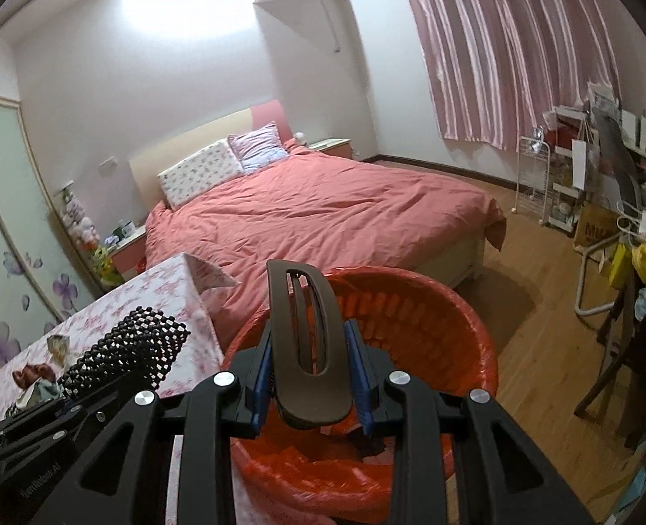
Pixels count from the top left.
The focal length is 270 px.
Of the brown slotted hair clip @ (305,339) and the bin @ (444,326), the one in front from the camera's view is the brown slotted hair clip.
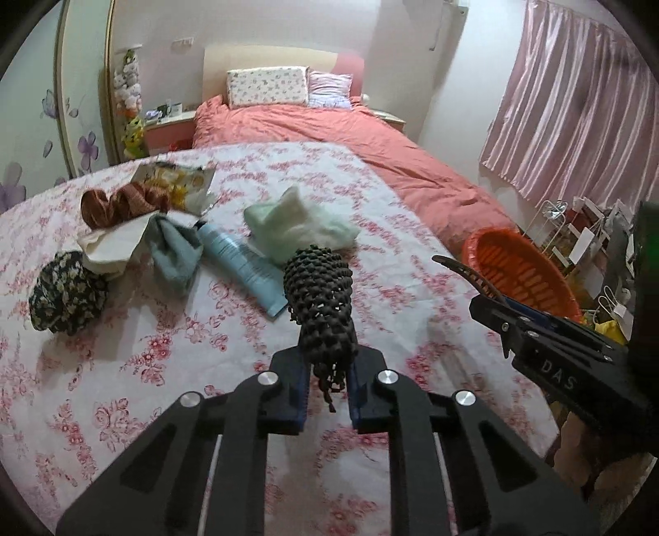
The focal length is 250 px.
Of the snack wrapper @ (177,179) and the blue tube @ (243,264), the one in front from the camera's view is the blue tube.
